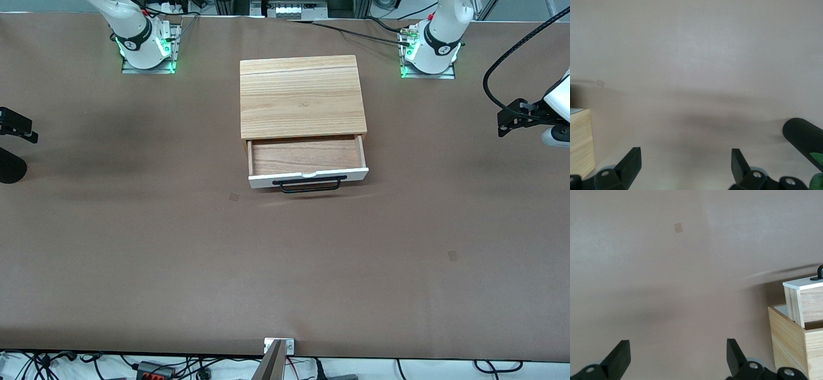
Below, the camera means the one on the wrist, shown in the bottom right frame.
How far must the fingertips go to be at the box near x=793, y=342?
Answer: About 40.9 centimetres.
